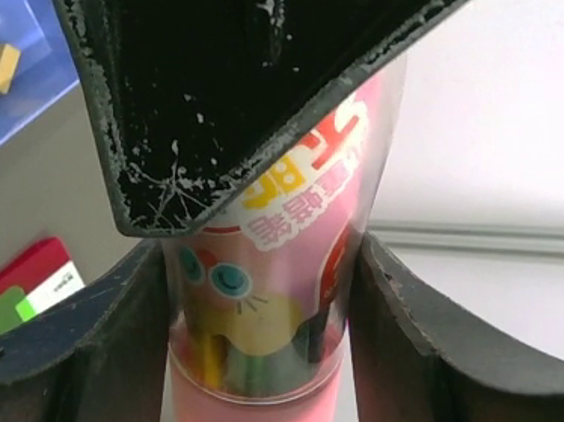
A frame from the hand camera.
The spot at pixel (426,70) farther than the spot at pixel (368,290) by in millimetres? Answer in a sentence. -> The range offset of the spot at pixel (426,70) beyond the spot at pixel (368,290) is 517 millimetres.
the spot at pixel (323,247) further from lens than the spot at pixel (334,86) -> Yes.
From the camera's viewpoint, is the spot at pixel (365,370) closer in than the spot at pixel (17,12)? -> Yes.
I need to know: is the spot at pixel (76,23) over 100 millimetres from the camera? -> No.
